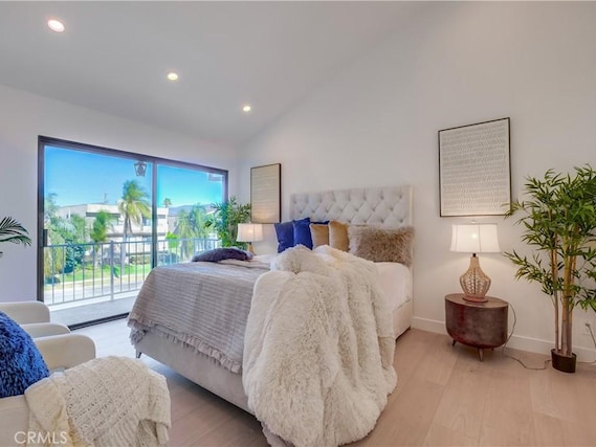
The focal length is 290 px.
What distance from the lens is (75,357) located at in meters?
1.39

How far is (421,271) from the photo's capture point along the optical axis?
10.7ft

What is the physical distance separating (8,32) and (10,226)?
1625 mm

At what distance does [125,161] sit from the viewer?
391 centimetres

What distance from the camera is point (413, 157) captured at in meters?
3.32

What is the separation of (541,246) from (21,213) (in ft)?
16.1

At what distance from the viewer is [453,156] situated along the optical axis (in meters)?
3.04

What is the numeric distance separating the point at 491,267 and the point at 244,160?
12.8 ft

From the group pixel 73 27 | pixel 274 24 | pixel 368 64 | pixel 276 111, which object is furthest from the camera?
pixel 276 111

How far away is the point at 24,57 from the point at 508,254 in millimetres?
4796

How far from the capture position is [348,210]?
3.73 meters

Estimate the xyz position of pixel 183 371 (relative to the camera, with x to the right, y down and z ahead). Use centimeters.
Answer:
(-80, 103, 200)

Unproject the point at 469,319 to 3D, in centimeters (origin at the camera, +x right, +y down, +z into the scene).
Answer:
(145, 81, 248)

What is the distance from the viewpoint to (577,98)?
2510mm

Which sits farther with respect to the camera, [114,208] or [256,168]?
[256,168]

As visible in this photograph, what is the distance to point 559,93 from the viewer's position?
8.47 ft

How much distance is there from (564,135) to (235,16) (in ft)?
10.4

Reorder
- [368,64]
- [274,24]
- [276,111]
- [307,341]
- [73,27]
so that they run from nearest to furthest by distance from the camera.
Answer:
[307,341] < [73,27] < [274,24] < [368,64] < [276,111]

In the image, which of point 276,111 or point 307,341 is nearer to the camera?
point 307,341

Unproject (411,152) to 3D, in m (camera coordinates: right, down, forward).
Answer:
(1.29, -0.81, 3.33)

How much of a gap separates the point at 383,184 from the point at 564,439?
100 inches

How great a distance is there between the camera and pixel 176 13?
2.56 metres

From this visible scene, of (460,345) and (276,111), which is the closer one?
(460,345)
